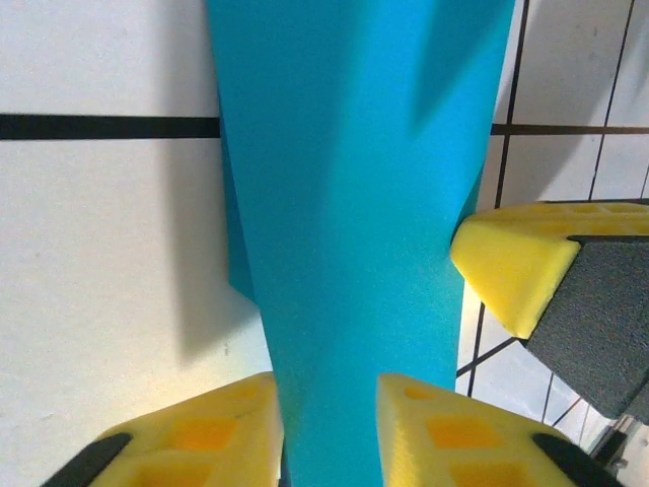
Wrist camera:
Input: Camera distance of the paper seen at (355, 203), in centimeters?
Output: Approximately 11 cm
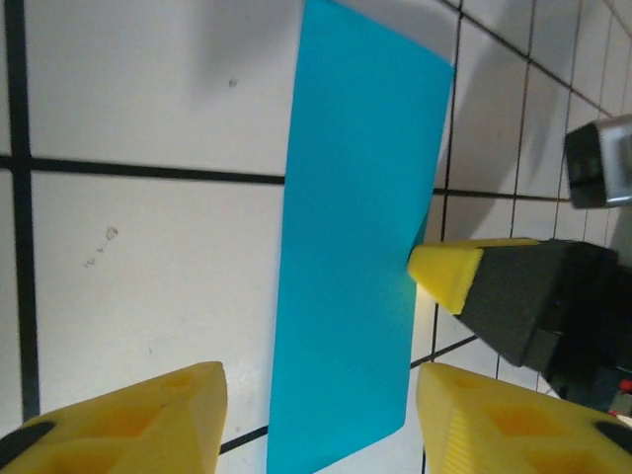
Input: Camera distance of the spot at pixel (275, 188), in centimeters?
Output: Approximately 15 cm
